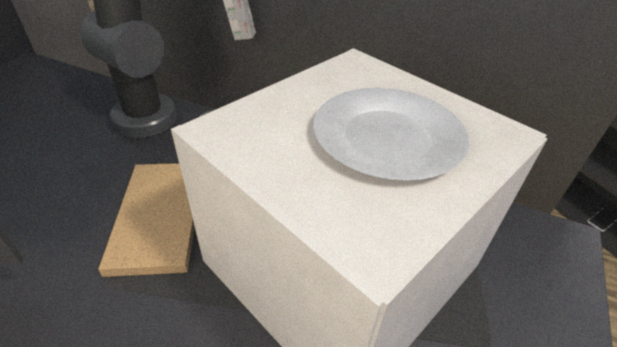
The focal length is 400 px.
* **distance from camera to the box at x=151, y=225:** 65.9cm
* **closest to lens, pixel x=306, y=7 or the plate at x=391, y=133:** the plate at x=391, y=133
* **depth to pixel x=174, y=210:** 68.4cm
